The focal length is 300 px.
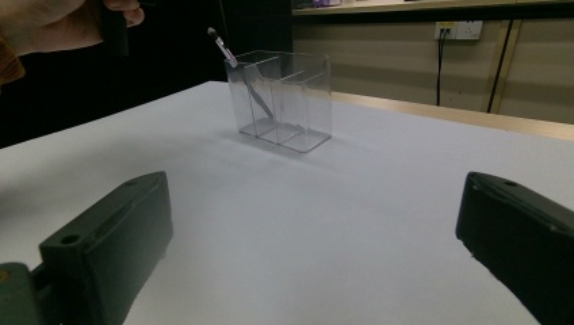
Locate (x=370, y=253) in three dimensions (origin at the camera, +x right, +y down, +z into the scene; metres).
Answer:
(0.060, 0.066, 0.209)

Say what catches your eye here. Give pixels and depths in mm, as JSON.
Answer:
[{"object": "box", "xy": [298, 102], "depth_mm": 315}]

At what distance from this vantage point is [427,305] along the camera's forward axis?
171 mm

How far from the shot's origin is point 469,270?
188mm

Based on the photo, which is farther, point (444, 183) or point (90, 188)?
point (90, 188)

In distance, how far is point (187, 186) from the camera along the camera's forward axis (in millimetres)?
312

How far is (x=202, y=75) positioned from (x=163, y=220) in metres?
1.04

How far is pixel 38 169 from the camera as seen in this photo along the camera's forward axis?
384mm

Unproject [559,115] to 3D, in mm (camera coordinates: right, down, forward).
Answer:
(1100, -185, 1177)

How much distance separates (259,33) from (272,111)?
0.98m

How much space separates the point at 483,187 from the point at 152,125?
0.49 metres

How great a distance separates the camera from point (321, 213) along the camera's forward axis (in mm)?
253

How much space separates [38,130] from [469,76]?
5.125ft

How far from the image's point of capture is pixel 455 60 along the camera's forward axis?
129.3 cm

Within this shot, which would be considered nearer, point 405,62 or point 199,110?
point 199,110

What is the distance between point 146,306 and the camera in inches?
7.50

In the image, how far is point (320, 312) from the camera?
0.574 feet

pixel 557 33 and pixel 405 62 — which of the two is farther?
pixel 405 62
